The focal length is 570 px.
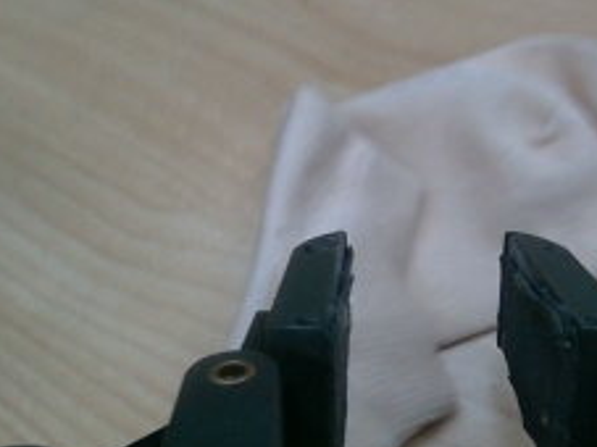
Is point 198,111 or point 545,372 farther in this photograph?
point 198,111

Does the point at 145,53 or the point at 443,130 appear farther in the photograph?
the point at 145,53

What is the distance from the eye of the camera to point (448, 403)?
0.403 ft

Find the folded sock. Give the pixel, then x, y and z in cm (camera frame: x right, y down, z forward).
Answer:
(482, 185), at (5.0, -1.0, 15.0)

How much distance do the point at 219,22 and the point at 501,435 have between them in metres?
0.170

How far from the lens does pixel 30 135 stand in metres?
0.212

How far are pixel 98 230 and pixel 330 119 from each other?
0.076m

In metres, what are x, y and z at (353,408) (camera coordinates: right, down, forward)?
(0.013, 0.043, 0.129)

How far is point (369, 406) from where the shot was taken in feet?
0.420

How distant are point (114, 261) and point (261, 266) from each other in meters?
0.047

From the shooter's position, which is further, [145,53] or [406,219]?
[145,53]

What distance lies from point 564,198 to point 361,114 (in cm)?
6.5

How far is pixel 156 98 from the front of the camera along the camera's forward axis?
0.669 feet

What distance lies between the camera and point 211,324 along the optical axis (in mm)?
152

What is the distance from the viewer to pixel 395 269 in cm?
14.3

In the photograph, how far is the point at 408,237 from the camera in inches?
5.79

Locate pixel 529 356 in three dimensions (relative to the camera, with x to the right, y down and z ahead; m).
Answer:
(0.034, 0.020, 0.080)

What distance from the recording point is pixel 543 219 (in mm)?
140
